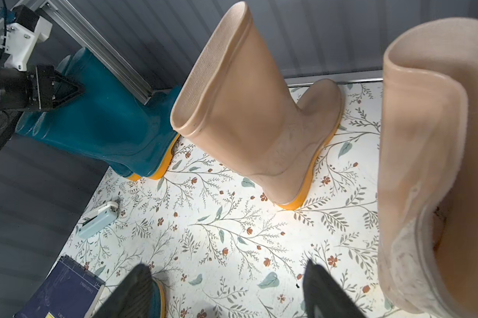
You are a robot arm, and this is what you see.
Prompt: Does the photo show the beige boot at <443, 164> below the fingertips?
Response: Nope.

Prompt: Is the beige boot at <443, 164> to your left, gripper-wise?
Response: Nope.

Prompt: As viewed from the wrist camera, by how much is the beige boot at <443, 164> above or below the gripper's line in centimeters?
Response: 1.1 up

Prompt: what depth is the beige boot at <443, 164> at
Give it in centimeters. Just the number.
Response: 13.7

